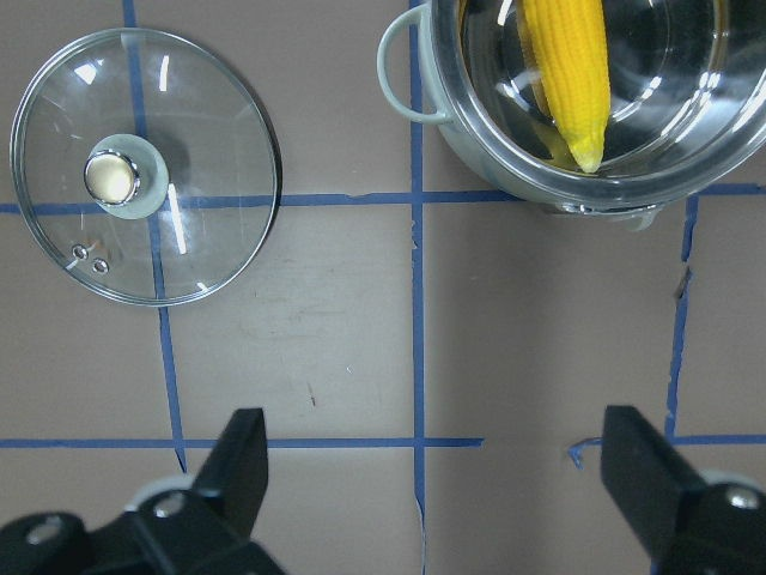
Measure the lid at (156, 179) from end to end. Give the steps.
Actual span ~ 23.8 cm
Edges: (43, 66), (243, 267)
Span in pixels = sqrt((243 - 43)**2 + (267 - 66)**2) = 284 px
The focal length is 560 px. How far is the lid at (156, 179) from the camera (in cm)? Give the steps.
Distance from the camera = focal length * actual span / span in pixels = 560 * 23.8 / 284 = 46.9 cm
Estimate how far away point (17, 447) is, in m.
0.557
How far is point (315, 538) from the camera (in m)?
0.568
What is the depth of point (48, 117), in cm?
48.6
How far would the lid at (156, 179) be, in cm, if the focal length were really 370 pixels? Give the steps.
Distance from the camera = focal length * actual span / span in pixels = 370 * 23.8 / 284 = 31.0 cm
